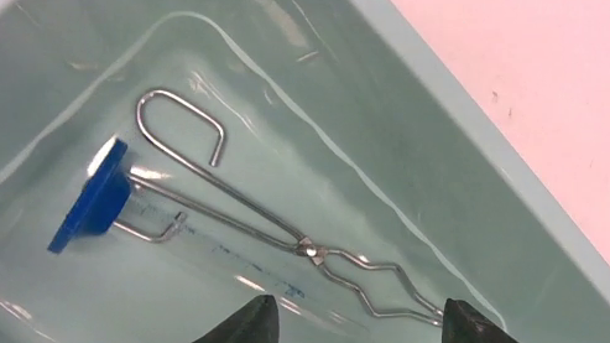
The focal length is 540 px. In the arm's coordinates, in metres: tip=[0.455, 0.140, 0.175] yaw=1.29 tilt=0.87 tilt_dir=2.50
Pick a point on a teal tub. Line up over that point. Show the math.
Teal tub: at (0, 327)
Going straight down, the gripper lands at: (250, 252)
Error right in the picture ≈ -0.122 m
Error up in the picture ≈ -0.032 m
Picture right, in the arm's axes = (cos(yaw), sin(yaw)) = (cos(1.29), sin(1.29)) = (0.277, 0.961)
Picture up, in the arm's axes = (-sin(yaw), cos(yaw)) = (-0.961, 0.277)
Move = error right × picture right + error up × picture up = -0.122 × (0.277, 0.961) + (-0.032) × (-0.961, 0.277) = (-0.003, -0.126) m
New position = tip + move = (0.455, 0.140) + (-0.003, -0.126) = (0.452, 0.014) m
Distance to move = √((-0.003)² + (-0.126)²) = 0.126 m
Lined up to begin with (within 0.02 m)? 0.126 ≥ 0.02, so no
